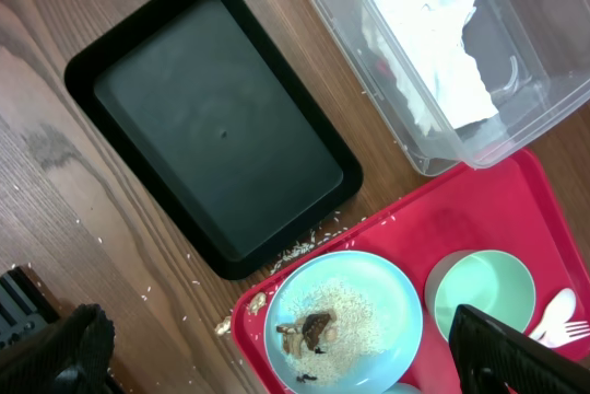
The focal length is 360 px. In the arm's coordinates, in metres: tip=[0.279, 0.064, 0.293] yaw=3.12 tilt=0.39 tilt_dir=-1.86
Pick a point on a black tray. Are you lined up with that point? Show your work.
Black tray: pixel (189, 92)
Spot straight below the gripper: (251, 205)
Offset right in the image ≈ -0.069 m
Offset up in the image ≈ 0.125 m
Image right, in the arm's axes = (cos(yaw), sin(yaw)) = (cos(3.12), sin(3.12)) = (-1.000, 0.022)
Image up, in the arm's axes = (-sin(yaw), cos(yaw)) = (-0.022, -1.000)
Move = offset right × image right + offset up × image up = -0.069 × (-1.000, 0.022) + 0.125 × (-0.022, -1.000) = (0.066, -0.127) m
Goal = tip + move = (0.279, 0.064) + (0.066, -0.127) = (0.345, -0.063) m
Length of the move = √(0.066² + (-0.127)²) = 0.143 m
Lined up (within 0.02 m)? 0.143 ≥ 0.02, so no
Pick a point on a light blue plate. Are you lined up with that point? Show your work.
Light blue plate: pixel (366, 271)
Spot straight below the gripper: (251, 205)
Offset right in the image ≈ 0.136 m
Offset up in the image ≈ -0.078 m
Image right, in the arm's axes = (cos(yaw), sin(yaw)) = (cos(3.12), sin(3.12)) = (-1.000, 0.022)
Image up, in the arm's axes = (-sin(yaw), cos(yaw)) = (-0.022, -1.000)
Move = offset right × image right + offset up × image up = 0.136 × (-1.000, 0.022) + (-0.078) × (-0.022, -1.000) = (-0.134, 0.081) m
Goal = tip + move = (0.279, 0.064) + (-0.134, 0.081) = (0.145, 0.145) m
Length of the move = √((-0.134)² + 0.081²) = 0.157 m
Lined up (within 0.02 m)? 0.157 ≥ 0.02, so no
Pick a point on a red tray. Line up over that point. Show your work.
Red tray: pixel (485, 208)
Spot straight below the gripper: (251, 205)
Offset right in the image ≈ 0.286 m
Offset up in the image ≈ -0.004 m
Image right, in the arm's axes = (cos(yaw), sin(yaw)) = (cos(3.12), sin(3.12)) = (-1.000, 0.022)
Image up, in the arm's axes = (-sin(yaw), cos(yaw)) = (-0.022, -1.000)
Move = offset right × image right + offset up × image up = 0.286 × (-1.000, 0.022) + (-0.004) × (-0.022, -1.000) = (-0.286, 0.010) m
Goal = tip + move = (0.279, 0.064) + (-0.286, 0.010) = (-0.007, 0.074) m
Length of the move = √((-0.286)² + 0.010²) = 0.286 m
Lined up already (within 0.02 m)? 0.286 ≥ 0.02, so no
